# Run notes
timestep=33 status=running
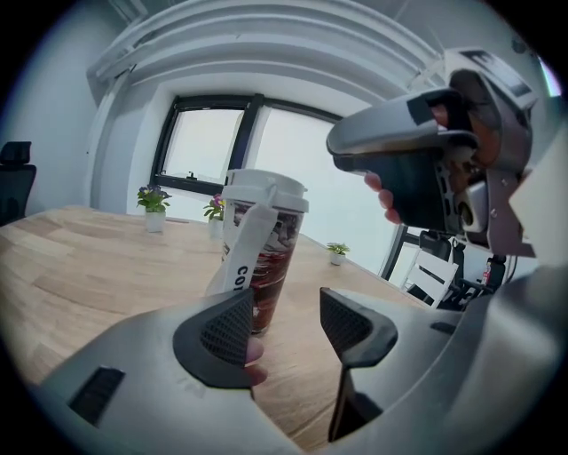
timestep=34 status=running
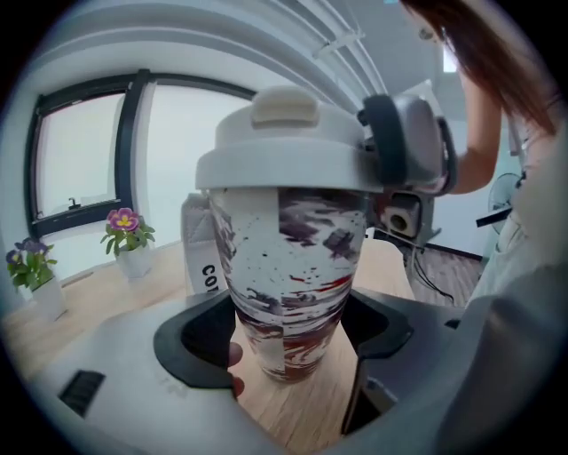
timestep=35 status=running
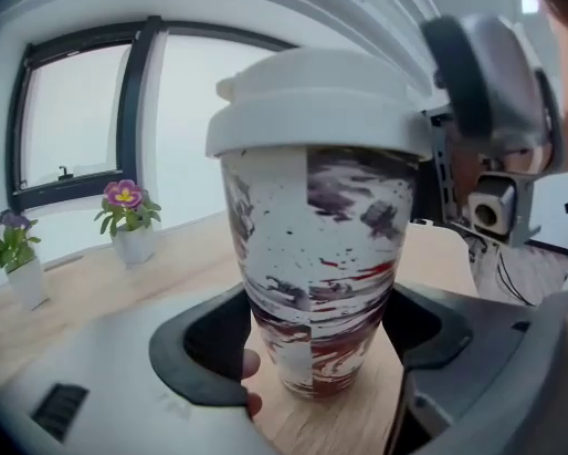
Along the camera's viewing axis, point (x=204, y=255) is 326 millimeters out.
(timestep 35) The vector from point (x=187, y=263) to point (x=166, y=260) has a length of 51 millimeters.
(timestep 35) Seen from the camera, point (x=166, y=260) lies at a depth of 305 millimeters.
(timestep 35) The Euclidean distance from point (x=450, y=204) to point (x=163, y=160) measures 1091 millimeters.
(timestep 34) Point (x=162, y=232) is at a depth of 700 millimeters.
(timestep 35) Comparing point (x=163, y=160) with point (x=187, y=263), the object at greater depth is point (x=163, y=160).
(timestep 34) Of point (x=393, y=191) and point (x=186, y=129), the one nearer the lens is point (x=393, y=191).
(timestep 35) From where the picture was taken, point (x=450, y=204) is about 99 millimeters away.
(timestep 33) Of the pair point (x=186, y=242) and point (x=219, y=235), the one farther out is point (x=219, y=235).
